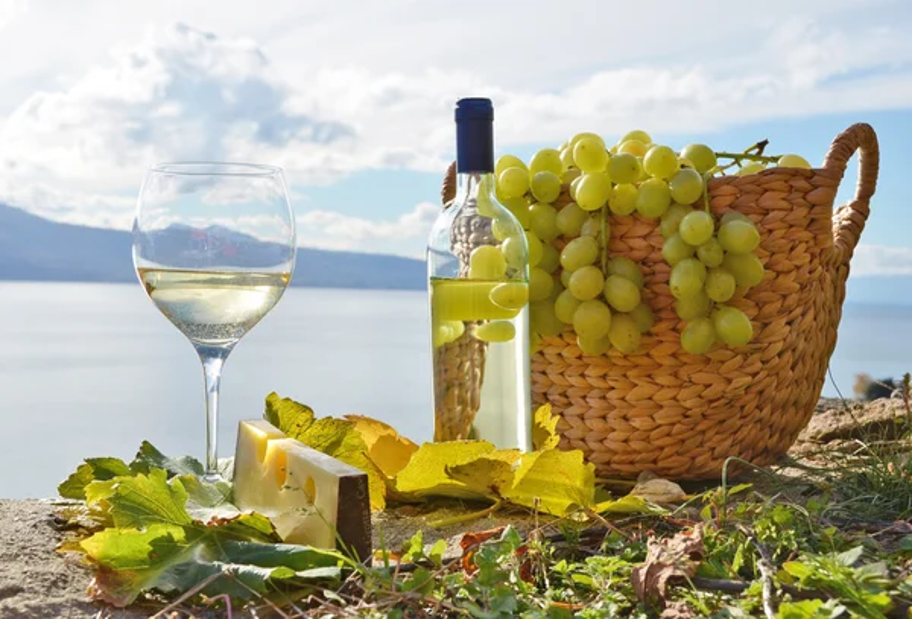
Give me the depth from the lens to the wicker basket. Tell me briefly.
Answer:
Depth: 4.4 feet.
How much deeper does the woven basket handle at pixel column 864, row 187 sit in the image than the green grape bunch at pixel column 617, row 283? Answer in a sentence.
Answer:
The woven basket handle at pixel column 864, row 187 is 0.7 feet farther back.
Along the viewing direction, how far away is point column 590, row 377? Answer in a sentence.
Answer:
It's about 4.4 feet away.
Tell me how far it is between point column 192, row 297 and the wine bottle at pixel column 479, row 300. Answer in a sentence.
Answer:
They're about 0.8 feet apart.
